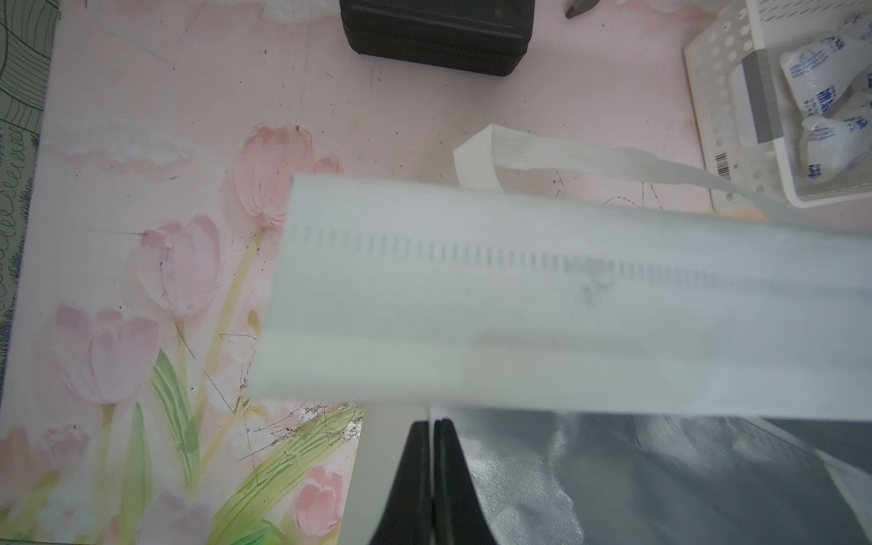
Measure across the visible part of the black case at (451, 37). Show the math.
Actual span ≈ 18.2 cm
Edges: (347, 37), (530, 37)
Apparent span = 530 - 347 = 183 px
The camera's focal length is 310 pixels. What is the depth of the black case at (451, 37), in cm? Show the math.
Distance = focal length × actual span / apparent span = 310 × 18.2 / 183 = 30.8 cm
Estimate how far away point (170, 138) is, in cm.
32.4
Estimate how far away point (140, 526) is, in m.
0.31
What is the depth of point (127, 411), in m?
0.31
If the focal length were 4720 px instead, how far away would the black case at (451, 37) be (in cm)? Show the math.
Distance = focal length × actual span / apparent span = 4720 × 18.2 / 183 = 469.4 cm
